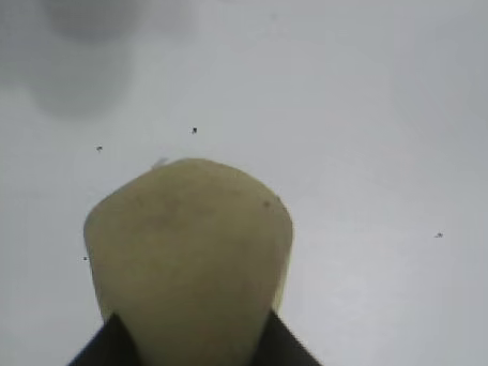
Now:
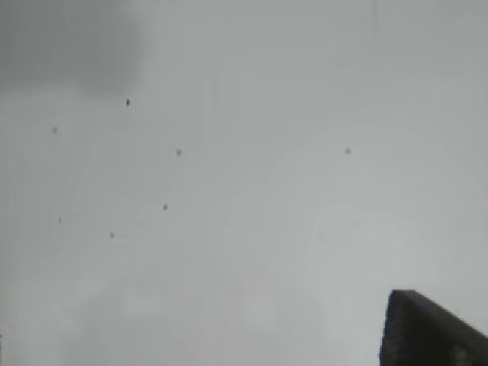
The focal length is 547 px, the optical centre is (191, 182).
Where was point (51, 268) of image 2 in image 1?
[69, 325]
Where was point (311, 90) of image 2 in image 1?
[405, 180]
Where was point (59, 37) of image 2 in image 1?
[131, 69]
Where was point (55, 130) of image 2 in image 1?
[105, 172]
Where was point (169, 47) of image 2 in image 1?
[256, 103]
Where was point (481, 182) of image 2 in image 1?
out of view
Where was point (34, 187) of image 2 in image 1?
[67, 232]
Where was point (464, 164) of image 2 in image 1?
out of view
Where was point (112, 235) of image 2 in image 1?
hidden
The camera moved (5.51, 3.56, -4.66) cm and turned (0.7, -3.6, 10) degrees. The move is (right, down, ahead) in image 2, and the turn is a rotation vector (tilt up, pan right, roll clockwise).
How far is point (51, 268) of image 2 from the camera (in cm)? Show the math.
Same point in image 1: (69, 325)
Lens distortion: small
With the camera's turn undone = (69, 325) rotated by (-0.7, 3.6, -10) degrees = (131, 347)
Parallax in x = 131 - 51 = 80 px
Pixels from centre = 131 - 191 = -60 px
Depth = (focal length * move right - pixels from centre * move ahead) / parallax = (547 * 5.51 - (-60) * (-4.66)) / 80 = (3013.97 - 279.6) / 80 = 2734.37 / 80 = 34.2 cm
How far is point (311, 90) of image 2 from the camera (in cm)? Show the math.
Same point in image 1: (405, 180)
Lens distortion: small
With the camera's turn undone = (405, 180) rotated by (-0.7, 3.6, -10) degrees = (442, 146)
Parallax in x = 442 - 311 = 131 px
Pixels from centre = 442 - 191 = 251 px
Depth = (focal length * move right - pixels from centre * move ahead) / parallax = (547 * 5.51 - 251 * (-4.66)) / 131 = (3013.97 - (-1169.66)) / 131 = 4183.63 / 131 = 31.9 cm
